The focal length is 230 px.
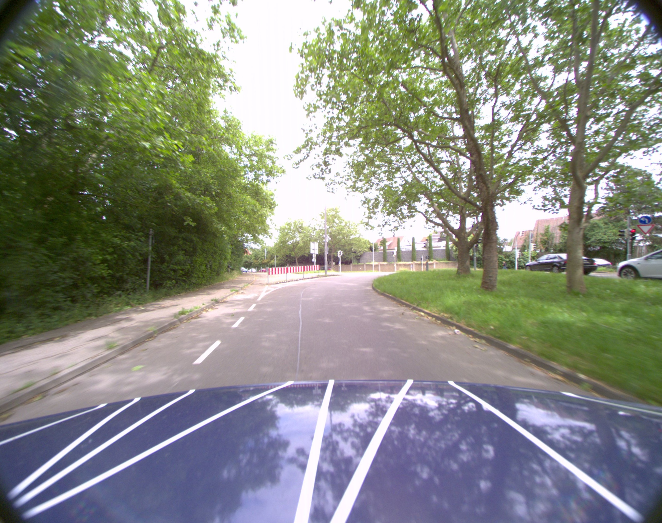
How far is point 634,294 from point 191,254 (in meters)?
17.6

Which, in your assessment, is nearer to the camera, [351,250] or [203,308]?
[203,308]

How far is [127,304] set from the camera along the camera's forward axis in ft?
25.2

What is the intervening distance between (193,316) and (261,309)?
2108 millimetres

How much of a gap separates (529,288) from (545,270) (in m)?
6.53

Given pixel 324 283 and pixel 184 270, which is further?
pixel 324 283

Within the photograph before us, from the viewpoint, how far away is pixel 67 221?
6.54m

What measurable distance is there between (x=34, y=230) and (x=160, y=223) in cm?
519

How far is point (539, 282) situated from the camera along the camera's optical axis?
10520 mm

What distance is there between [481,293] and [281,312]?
7.10 meters

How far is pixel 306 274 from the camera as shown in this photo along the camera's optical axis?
96.1 feet

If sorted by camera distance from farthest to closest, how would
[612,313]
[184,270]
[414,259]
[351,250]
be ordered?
1. [351,250]
2. [414,259]
3. [184,270]
4. [612,313]

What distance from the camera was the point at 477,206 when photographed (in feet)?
26.8

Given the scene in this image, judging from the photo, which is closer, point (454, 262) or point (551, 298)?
point (551, 298)

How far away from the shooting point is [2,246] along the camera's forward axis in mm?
5224

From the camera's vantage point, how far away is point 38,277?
204 inches

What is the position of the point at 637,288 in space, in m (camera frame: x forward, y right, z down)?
(7.58, 9.96, 0.80)

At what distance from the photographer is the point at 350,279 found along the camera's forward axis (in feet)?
63.5

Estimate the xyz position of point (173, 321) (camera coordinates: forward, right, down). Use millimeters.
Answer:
(6070, -4142, 1509)

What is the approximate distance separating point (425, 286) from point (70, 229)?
12.3 m

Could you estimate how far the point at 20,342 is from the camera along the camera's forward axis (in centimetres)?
461

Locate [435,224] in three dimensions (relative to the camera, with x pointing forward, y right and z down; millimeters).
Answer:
(18041, 8011, -3051)

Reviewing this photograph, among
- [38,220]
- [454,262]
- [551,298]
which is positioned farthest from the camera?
[454,262]
